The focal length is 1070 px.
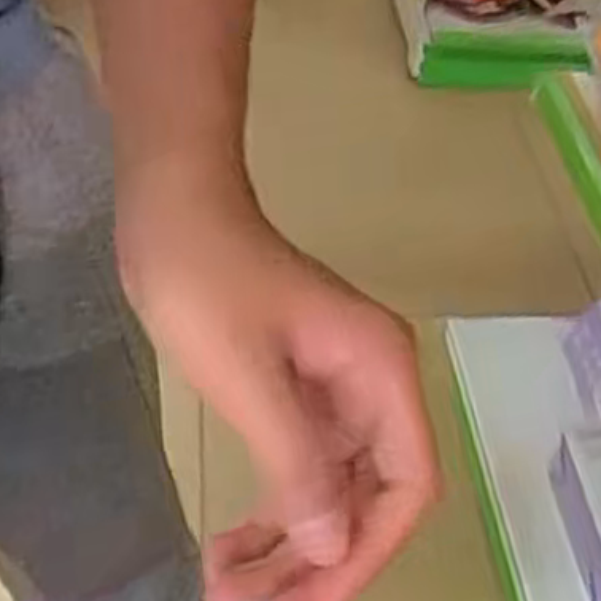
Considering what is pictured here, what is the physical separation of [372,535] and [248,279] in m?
0.08

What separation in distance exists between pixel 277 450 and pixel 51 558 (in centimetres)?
47.1

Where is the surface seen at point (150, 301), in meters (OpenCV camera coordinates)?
(-0.045, 0.000, 0.330)

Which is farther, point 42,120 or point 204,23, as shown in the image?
point 42,120

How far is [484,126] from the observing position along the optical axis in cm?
203.6

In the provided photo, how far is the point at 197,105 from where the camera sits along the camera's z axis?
0.35m

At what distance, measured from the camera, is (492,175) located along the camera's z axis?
196.2cm

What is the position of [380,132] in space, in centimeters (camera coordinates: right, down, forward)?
(16.7, -34.8, 219.3)

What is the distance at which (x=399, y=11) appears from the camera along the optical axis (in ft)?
7.24

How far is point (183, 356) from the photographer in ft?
1.05

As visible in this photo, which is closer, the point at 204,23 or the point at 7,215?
the point at 204,23

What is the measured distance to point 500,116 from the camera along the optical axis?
202.7 cm

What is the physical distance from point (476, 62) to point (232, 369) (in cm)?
170.3

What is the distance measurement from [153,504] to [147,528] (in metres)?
0.03

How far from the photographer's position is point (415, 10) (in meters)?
2.06

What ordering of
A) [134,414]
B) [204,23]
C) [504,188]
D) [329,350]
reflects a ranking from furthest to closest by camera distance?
1. [504,188]
2. [134,414]
3. [204,23]
4. [329,350]

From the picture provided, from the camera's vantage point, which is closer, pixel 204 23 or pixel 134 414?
pixel 204 23

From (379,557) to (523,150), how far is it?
67.26 inches

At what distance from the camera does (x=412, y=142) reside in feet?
6.99

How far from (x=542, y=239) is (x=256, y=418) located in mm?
1545

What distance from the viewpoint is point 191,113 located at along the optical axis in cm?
35.0

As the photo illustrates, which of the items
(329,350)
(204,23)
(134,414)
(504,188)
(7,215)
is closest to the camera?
(329,350)

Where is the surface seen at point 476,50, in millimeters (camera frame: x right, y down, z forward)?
(325, -463, 1934)
